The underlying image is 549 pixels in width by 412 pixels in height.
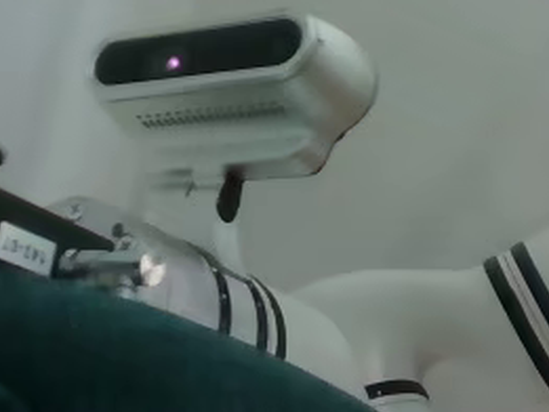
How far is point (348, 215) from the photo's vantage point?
1.549 metres

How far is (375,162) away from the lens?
5.094 ft

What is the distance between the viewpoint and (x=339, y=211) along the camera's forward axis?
155.0cm

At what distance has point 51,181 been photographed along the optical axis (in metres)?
1.289

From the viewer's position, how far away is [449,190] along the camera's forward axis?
154.6 cm

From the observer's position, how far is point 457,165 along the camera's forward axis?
1.546 meters

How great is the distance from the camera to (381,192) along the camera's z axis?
155.0cm

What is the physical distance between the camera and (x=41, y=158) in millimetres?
1242

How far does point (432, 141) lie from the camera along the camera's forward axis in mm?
1550
